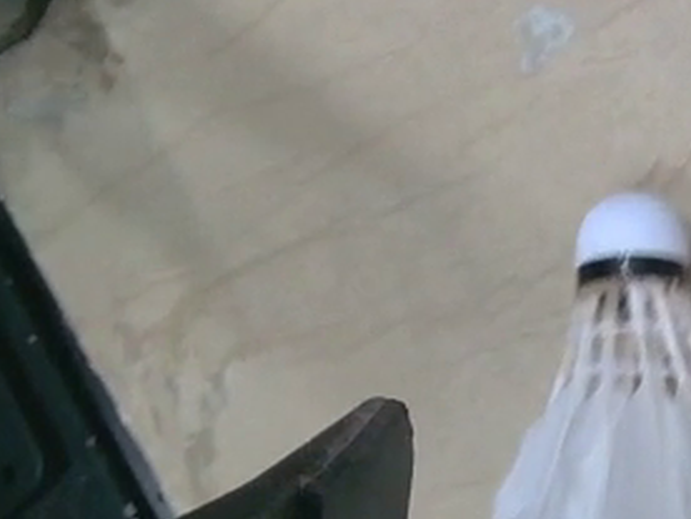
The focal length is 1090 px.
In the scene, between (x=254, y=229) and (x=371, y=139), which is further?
(x=254, y=229)

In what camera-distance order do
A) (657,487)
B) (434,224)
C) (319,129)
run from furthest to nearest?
(319,129) → (434,224) → (657,487)

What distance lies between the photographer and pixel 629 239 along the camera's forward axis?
23.5cm

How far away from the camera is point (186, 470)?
34.8 cm

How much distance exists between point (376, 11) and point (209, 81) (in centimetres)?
6.1

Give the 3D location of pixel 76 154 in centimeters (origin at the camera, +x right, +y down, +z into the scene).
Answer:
(-8.0, -3.2, 37.3)

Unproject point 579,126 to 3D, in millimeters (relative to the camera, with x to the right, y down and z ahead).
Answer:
(58, -33, 269)

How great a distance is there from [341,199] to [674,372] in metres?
0.122

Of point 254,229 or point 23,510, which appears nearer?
point 254,229

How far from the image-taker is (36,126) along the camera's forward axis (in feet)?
1.260

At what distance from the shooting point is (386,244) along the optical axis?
304 mm

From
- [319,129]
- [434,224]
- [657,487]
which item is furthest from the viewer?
[319,129]

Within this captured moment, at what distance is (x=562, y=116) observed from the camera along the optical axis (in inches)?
10.70

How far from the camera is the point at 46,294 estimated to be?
15.12 inches

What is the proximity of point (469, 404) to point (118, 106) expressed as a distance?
14.9cm

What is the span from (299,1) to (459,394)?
12.0 centimetres

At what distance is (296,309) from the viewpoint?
0.322 meters

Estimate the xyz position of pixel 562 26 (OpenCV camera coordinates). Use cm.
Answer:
(5.4, -5.9, 27.2)

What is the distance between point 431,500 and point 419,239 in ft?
0.229

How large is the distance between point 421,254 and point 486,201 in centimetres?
2.4

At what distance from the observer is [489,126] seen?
285 millimetres

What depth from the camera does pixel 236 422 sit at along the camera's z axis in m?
0.335
